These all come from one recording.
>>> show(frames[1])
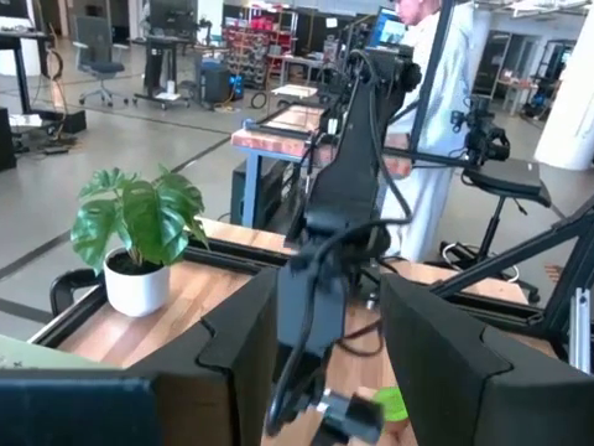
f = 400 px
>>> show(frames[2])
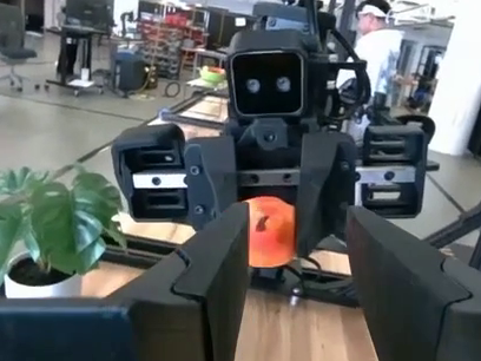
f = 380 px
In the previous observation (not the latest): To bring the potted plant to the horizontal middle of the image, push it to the right.
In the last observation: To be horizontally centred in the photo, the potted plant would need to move right.
